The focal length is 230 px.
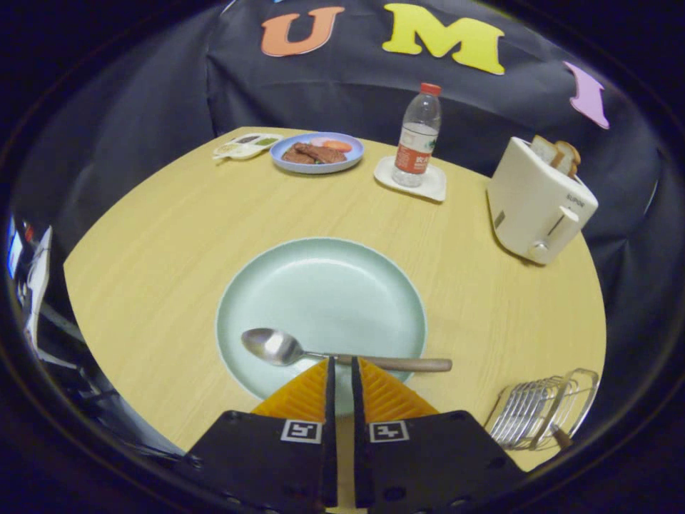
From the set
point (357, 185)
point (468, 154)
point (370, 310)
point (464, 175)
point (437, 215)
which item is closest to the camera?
point (370, 310)

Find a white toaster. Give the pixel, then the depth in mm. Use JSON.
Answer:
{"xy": [537, 203], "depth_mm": 215}

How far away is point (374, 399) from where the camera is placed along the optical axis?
0.300 feet

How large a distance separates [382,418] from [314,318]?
154 millimetres

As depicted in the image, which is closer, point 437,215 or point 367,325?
point 367,325

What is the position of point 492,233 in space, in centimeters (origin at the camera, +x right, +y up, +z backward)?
(25.2, 4.6, -32.5)

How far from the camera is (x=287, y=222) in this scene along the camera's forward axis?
318mm

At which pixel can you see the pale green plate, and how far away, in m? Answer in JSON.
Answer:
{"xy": [327, 285], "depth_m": 0.246}

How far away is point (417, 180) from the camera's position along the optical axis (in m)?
0.38

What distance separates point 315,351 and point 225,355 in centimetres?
8.5

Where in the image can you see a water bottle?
(416, 139)

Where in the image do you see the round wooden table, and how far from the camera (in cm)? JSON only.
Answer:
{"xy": [155, 235], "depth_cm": 28.7}

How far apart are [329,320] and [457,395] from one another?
161mm

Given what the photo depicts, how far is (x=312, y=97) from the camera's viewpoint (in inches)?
21.56

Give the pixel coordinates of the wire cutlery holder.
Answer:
(544, 410)

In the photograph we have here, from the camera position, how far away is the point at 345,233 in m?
0.31

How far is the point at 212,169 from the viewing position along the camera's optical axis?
0.43m

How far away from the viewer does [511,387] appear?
0.14 m

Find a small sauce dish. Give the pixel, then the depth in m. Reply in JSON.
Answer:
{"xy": [246, 145], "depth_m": 0.472}

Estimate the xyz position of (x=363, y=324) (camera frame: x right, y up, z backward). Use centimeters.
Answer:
(2.1, -7.6, -21.7)

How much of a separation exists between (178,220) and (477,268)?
47.7 cm

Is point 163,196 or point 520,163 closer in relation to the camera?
point 520,163

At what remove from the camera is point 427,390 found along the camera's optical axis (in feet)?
0.56
